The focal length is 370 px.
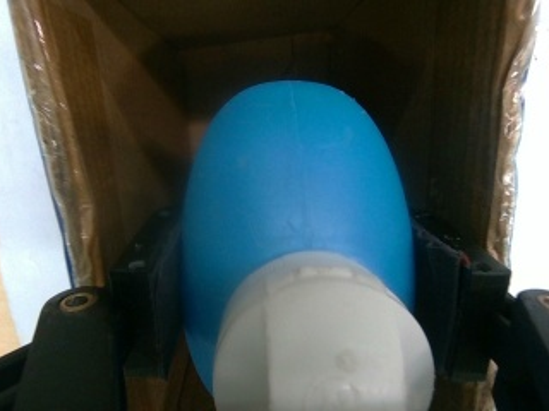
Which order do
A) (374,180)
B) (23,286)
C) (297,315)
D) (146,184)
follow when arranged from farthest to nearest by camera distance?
(23,286)
(146,184)
(374,180)
(297,315)

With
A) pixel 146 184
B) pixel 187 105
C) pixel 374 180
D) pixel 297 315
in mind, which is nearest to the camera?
pixel 297 315

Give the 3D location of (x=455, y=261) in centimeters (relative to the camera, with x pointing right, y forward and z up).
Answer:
(3.4, 7.2, -1.1)

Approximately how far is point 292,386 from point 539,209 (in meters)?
0.27

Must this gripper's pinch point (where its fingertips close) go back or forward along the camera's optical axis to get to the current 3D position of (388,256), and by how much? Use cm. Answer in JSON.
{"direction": "back", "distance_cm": 3.7}

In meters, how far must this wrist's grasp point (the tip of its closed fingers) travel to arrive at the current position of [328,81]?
0.15

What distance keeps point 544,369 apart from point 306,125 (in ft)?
0.19

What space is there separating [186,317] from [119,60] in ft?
0.27

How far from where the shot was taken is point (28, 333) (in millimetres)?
273

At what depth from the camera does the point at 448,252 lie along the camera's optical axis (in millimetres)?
74

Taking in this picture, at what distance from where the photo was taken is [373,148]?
0.08 m

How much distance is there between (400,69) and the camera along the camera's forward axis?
0.13 metres

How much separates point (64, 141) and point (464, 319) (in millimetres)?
88

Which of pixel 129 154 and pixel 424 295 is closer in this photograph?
pixel 424 295

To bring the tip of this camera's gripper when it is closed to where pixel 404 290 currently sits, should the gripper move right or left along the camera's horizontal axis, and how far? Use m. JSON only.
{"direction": "right", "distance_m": 0.024}

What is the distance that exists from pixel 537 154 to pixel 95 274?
27.7 cm

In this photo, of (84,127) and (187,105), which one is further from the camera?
(187,105)

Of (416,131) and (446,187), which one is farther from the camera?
(416,131)

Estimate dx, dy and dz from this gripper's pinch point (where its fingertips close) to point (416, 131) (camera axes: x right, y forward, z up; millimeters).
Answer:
(40, 3, 31)

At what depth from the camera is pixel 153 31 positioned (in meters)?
0.16

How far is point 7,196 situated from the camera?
24.5cm

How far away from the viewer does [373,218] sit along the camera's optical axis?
7.6cm

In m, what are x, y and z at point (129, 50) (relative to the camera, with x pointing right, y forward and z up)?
(-0.049, 0.123, 0.052)

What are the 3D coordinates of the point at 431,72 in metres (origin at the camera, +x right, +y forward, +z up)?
(0.043, 0.105, 0.037)

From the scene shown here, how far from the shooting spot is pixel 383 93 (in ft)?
0.44

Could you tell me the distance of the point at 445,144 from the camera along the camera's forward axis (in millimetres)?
101

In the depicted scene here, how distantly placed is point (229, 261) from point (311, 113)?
36 millimetres
